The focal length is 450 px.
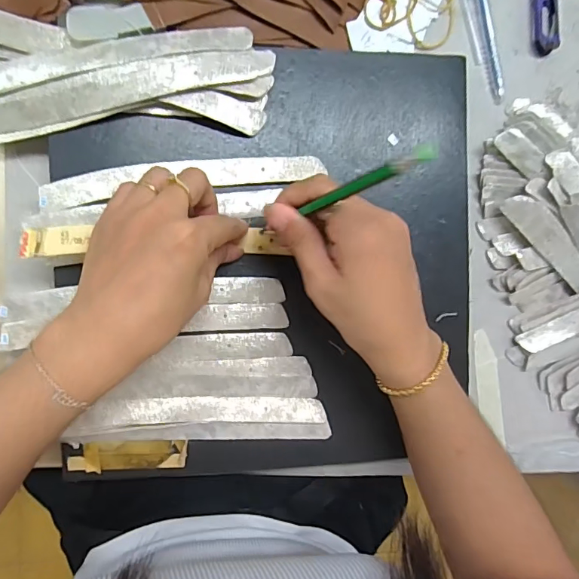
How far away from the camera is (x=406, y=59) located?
0.344m

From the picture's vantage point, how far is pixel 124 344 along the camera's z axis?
9.06 inches

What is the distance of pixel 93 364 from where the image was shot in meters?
0.226

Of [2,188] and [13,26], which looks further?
[2,188]

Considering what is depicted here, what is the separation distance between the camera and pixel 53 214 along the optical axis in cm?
29.4

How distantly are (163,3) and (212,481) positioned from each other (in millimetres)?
353

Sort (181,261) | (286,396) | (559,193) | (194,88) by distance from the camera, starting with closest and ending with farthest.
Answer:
(181,261), (194,88), (286,396), (559,193)

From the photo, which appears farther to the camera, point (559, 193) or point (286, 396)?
point (559, 193)

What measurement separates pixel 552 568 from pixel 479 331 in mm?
172

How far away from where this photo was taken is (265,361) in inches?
12.92

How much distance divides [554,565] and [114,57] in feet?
1.411

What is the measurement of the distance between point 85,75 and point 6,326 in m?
0.174

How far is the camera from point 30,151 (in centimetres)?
31.3

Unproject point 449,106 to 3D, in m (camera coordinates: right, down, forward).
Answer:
(0.117, -0.135, 0.354)

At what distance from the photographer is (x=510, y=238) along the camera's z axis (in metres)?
0.384

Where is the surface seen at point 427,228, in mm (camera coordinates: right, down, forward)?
(103, -45, 355)

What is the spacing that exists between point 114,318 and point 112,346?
0.015 meters

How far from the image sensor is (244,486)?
36.0cm

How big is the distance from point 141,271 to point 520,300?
1.021 ft

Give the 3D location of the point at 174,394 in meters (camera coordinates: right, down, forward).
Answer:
(-0.083, 0.076, 0.314)

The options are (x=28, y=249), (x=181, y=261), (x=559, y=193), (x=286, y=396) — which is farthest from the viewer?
(x=559, y=193)

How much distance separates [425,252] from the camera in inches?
13.93
